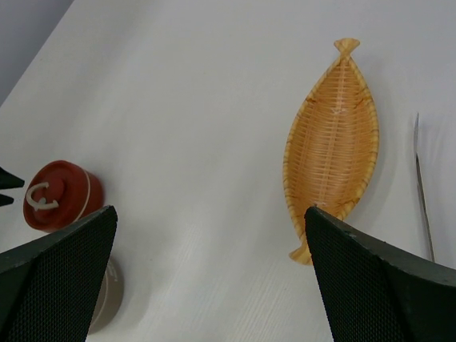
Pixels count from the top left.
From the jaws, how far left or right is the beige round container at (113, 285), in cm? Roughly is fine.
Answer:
My estimate is 14 cm to the left.
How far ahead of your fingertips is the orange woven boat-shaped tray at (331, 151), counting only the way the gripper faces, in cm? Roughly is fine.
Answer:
About 20 cm, forward only.
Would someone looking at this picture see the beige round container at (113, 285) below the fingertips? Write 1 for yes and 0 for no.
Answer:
1.
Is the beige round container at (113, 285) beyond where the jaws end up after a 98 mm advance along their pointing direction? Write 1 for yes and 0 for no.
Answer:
0
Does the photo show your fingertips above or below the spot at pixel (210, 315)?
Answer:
In the photo, the fingertips are above the spot at pixel (210, 315).
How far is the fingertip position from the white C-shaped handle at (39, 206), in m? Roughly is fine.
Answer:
It's 0.42 m.
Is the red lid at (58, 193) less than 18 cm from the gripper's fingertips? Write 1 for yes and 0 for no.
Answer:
0
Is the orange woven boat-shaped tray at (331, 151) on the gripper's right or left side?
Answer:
It's right for the orange woven boat-shaped tray at (331, 151).
